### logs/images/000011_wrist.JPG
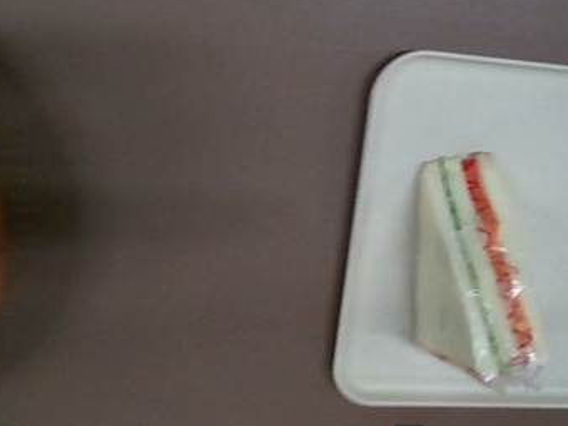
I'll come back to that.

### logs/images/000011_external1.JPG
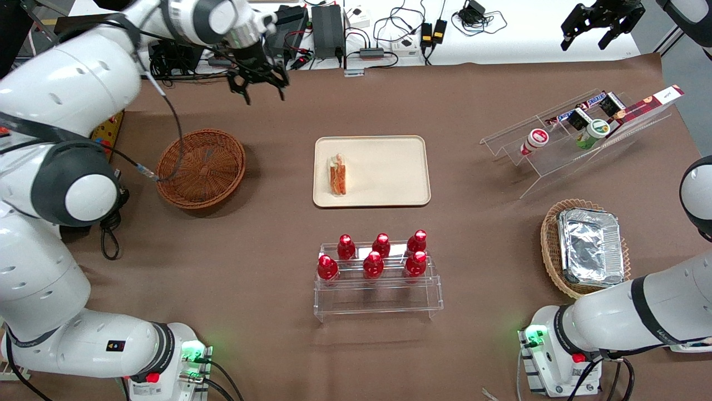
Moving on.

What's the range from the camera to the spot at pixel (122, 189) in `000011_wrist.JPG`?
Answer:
43.3 cm.
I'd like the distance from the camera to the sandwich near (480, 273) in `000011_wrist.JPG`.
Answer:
Around 43.1 cm.
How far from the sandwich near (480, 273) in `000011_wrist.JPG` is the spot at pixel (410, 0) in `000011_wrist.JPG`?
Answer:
Around 18.5 cm, point to point.
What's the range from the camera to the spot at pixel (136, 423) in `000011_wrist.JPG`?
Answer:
Approximately 49.3 cm.
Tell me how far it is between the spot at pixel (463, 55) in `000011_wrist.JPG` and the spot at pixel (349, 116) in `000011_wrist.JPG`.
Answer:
Straight line: 8.4 cm.
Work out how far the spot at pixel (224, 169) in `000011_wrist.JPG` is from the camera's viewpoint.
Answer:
43.5 cm.
